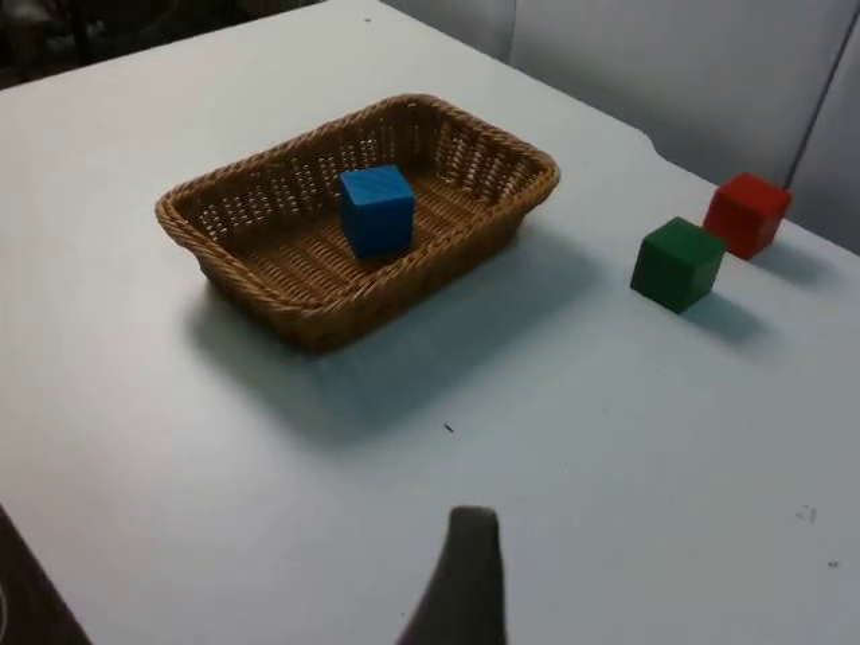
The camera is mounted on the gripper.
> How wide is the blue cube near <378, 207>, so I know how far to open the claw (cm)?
6.1 cm
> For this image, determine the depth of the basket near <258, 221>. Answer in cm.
69.1 cm
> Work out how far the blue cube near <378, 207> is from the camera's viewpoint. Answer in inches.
25.4 in
